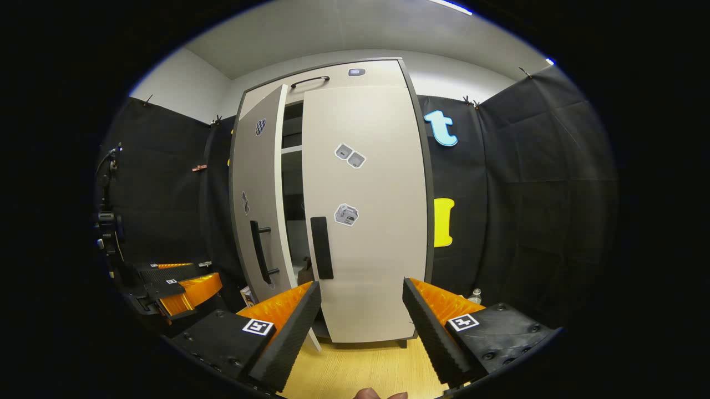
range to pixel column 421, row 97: 969mm
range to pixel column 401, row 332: 370mm
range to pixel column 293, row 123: 541mm
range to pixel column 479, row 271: 947mm
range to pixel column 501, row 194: 820mm
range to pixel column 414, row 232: 355mm
